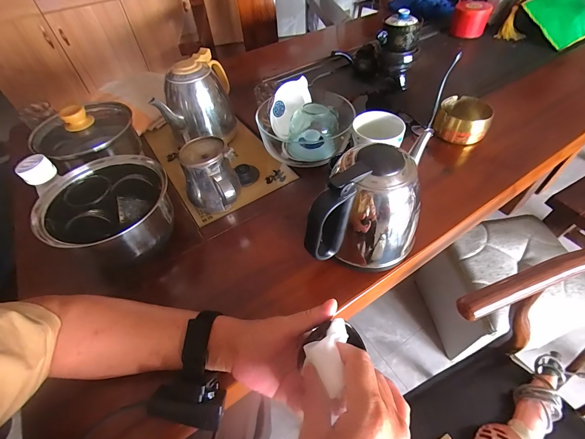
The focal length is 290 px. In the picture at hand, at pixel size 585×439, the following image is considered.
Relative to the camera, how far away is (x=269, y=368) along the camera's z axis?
294 mm

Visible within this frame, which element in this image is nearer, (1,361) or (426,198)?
(1,361)

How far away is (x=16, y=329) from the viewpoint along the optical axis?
0.267 meters

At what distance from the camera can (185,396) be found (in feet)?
0.918

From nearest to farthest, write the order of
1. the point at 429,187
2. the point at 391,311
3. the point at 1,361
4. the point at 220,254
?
the point at 1,361 → the point at 220,254 → the point at 429,187 → the point at 391,311

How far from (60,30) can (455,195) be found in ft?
6.908

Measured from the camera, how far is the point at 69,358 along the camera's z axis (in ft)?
0.987

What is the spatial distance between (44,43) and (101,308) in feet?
6.849

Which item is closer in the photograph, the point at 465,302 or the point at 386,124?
the point at 465,302

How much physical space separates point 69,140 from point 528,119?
2.979 ft

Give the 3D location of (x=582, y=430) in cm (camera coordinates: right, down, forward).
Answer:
(48.0, 34.9, 48.6)

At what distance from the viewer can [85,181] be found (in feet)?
1.397

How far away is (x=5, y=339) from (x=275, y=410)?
81.7cm

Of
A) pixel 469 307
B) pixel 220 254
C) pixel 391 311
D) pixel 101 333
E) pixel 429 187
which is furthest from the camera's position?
pixel 391 311

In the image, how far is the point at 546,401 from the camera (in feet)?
1.495

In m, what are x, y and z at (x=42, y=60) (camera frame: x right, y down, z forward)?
(-1.482, -0.941, 1.736)

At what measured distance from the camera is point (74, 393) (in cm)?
33.4

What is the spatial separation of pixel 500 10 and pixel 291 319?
1230 mm

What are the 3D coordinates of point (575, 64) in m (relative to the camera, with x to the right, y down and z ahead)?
(0.748, -0.409, 0.774)

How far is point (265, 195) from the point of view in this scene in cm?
51.2

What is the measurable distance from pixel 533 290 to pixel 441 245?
0.123 metres

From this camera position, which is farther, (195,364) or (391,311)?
(391,311)

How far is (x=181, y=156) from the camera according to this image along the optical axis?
0.437m
